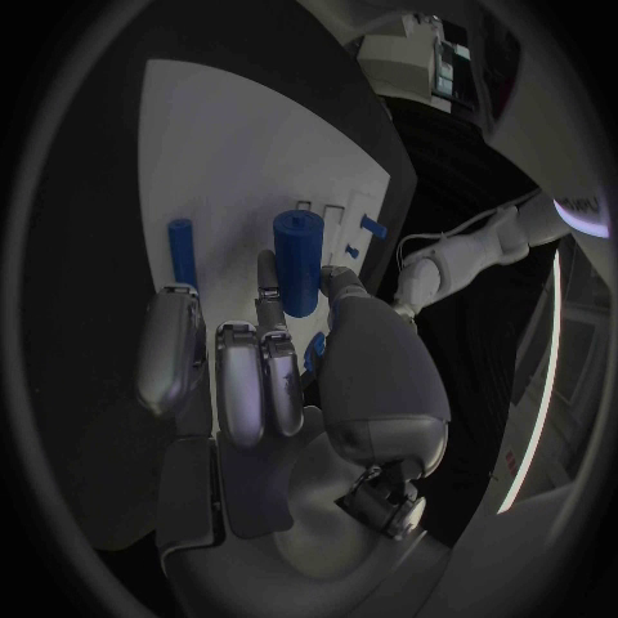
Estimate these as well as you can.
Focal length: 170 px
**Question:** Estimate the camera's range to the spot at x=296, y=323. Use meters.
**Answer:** 0.254 m

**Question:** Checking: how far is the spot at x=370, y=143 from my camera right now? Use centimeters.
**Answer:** 19.7 cm

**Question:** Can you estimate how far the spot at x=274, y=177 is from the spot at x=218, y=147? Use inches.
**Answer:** 2.0 in

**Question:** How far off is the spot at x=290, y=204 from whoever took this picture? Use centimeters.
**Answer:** 14.8 cm

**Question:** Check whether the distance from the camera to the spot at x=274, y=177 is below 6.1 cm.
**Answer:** no

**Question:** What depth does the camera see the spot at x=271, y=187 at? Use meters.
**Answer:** 0.125 m

